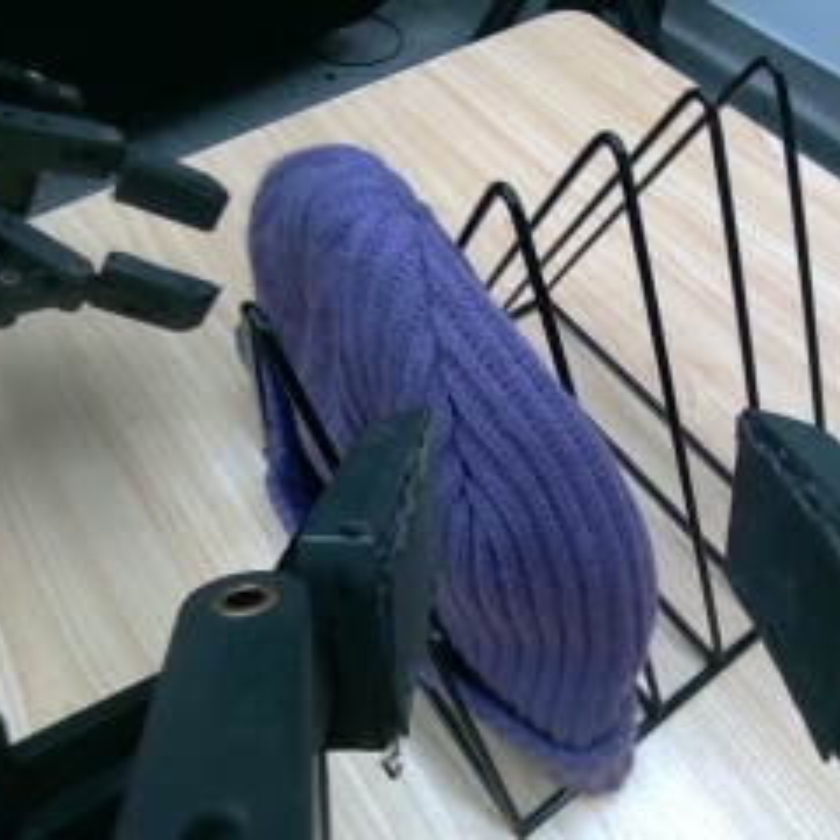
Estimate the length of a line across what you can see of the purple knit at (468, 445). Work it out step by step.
Real size ~ 18.8 cm
Edge pixels: (314, 151), (632, 755)
Size in pixels = sqrt((632 - 314)**2 + (755 - 151)**2) = 683 px
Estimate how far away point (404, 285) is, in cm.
16.0
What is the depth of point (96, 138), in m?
0.282
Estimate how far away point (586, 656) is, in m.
0.188
